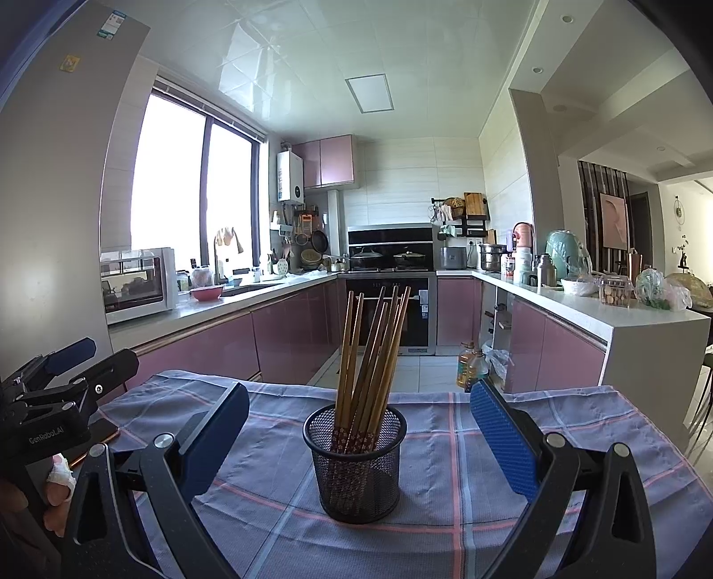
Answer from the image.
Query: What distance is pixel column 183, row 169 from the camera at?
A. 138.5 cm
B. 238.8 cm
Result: A
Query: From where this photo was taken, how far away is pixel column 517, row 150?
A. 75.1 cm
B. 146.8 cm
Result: B
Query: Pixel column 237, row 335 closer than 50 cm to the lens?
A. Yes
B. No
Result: B
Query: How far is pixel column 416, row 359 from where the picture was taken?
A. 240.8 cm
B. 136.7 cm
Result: A
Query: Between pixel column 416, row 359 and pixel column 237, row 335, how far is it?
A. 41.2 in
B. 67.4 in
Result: B
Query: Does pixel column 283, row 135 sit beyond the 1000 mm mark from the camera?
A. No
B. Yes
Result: B
